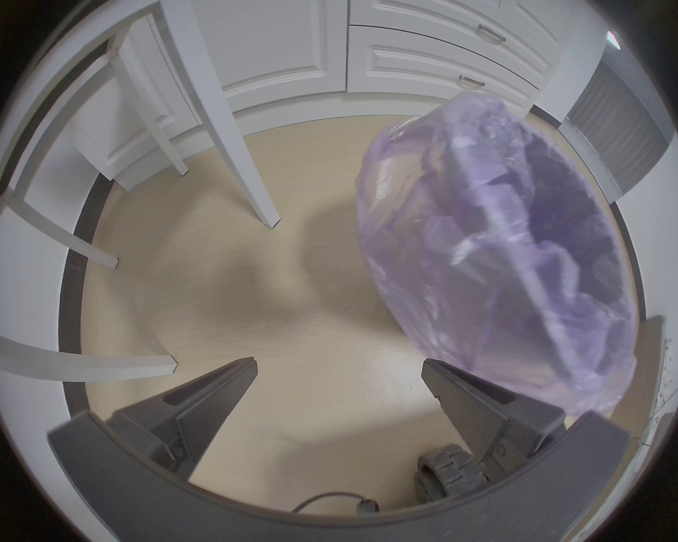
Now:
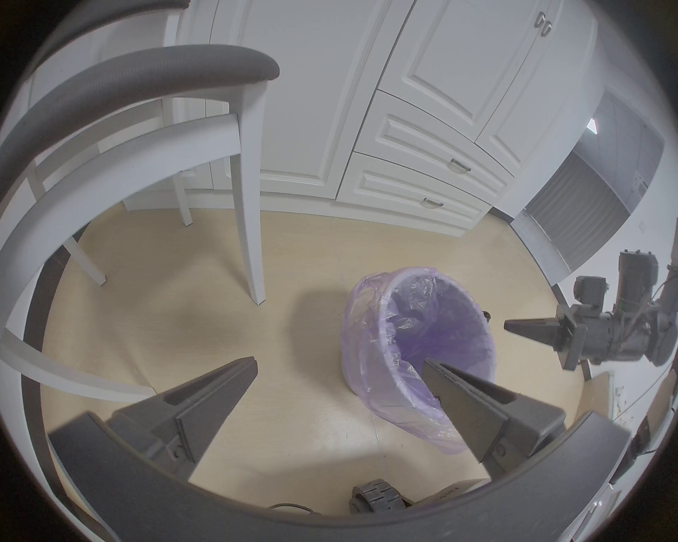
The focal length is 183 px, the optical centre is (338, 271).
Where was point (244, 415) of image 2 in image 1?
[273, 371]
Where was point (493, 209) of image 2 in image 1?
[535, 107]
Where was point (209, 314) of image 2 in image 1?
[216, 254]
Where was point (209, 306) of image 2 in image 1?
[216, 246]
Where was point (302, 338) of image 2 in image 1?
[335, 258]
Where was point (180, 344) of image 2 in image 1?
[191, 298]
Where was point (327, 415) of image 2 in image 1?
[383, 359]
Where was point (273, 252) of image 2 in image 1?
[282, 166]
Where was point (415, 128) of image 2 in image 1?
out of view
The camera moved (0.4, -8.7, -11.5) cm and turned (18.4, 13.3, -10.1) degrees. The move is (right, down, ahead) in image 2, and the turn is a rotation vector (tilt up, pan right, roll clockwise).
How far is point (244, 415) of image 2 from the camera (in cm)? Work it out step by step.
In image 1: (273, 371)
Lens distortion: too large to triangulate
Estimated depth ≈ 27.6 cm
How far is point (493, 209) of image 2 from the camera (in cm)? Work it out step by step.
In image 1: (535, 107)
Lens distortion: too large to triangulate
Estimated depth ≈ 154.5 cm
